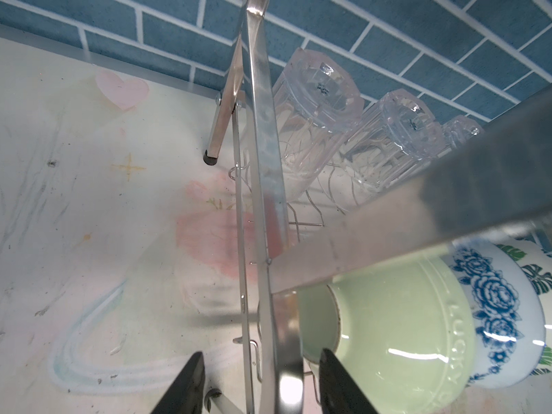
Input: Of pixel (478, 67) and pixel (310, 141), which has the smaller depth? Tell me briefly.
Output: Pixel (310, 141) is in front.
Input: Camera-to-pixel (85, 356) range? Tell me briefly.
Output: Depth: 6.3 inches.
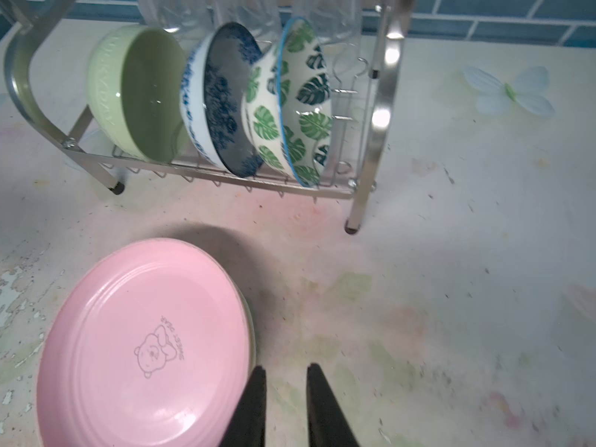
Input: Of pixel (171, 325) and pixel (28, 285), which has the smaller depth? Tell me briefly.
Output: Pixel (171, 325) is in front.
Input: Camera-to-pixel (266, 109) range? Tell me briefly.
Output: Depth: 7.3 inches.
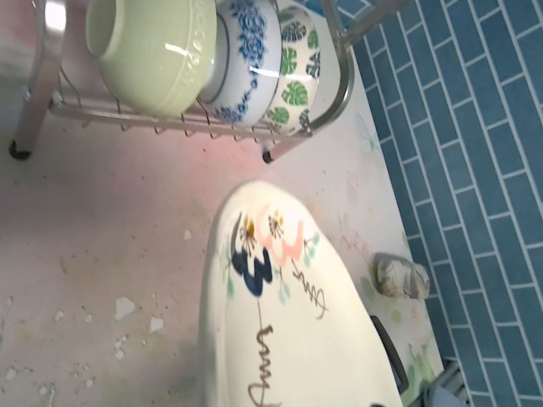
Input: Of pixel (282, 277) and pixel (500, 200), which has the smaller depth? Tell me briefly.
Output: Pixel (282, 277) is in front.
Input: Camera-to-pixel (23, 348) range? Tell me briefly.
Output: Depth: 9.7 inches.
